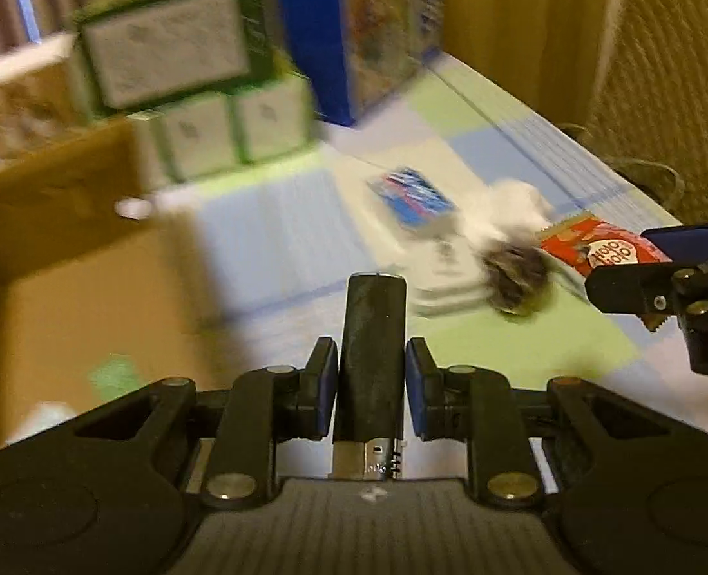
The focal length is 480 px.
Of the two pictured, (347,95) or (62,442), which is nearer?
(62,442)

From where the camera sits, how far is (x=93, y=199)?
1.345 ft

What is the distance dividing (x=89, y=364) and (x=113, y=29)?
1.024ft

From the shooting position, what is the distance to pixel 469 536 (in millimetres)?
54

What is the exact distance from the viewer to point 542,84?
2.983 ft

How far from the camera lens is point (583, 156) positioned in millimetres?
506

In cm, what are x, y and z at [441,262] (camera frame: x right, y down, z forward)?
(6.8, -1.9, 37.2)

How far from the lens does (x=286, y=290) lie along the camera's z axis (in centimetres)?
40.4

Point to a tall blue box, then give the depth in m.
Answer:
(359, 22), 0.494 m

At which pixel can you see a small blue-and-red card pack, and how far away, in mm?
[411,200], 422 mm

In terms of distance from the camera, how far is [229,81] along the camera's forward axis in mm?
459

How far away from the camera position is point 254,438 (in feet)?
0.253

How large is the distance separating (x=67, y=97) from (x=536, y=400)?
21.05 inches

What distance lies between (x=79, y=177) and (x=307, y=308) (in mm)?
248

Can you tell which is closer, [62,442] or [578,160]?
[62,442]

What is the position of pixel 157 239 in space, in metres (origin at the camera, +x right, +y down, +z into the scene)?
(-0.198, -0.044, 0.453)

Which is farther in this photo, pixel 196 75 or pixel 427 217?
pixel 196 75

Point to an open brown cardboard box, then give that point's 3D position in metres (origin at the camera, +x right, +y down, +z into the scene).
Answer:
[63,273], at (-0.297, -0.006, 0.426)

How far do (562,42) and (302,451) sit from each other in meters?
0.958

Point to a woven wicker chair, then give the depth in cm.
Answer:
(701,94), 64.2 cm

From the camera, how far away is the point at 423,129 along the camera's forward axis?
56.6cm
